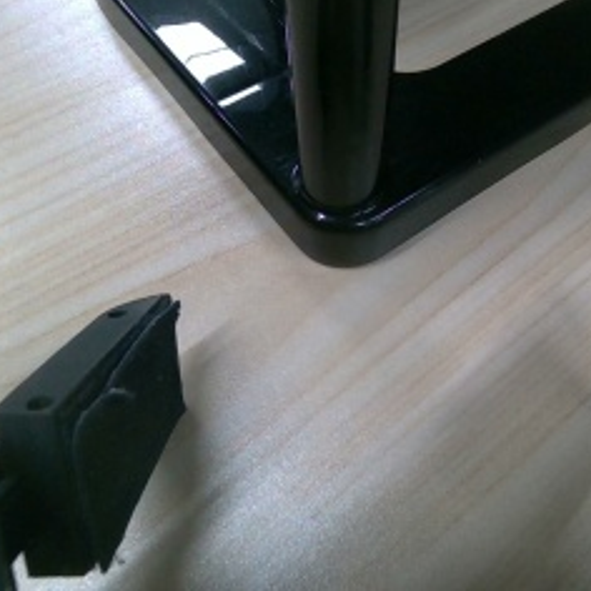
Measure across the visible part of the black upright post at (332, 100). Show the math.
Real size ≈ 1.5 cm
Edge pixels: (294, 100), (386, 100)
Size in pixels = 386 - 294 = 92 px
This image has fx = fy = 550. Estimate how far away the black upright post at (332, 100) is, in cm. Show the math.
Distance from the camera = focal length × real size / size in pixels = 550 × 1.5 / 92 = 9.0 cm
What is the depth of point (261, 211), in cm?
12.4
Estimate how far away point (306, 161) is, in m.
0.100
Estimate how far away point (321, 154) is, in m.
0.096
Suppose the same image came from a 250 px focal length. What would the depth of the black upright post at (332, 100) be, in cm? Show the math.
Distance from the camera = focal length × real size / size in pixels = 250 × 1.5 / 92 = 4.1 cm
